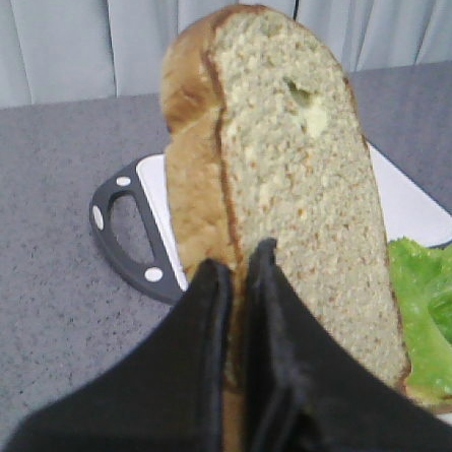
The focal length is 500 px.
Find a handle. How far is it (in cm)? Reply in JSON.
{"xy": [154, 278], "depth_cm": 43.3}
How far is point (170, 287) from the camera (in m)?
0.426
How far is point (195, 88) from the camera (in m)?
0.124
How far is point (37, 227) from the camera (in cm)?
48.7
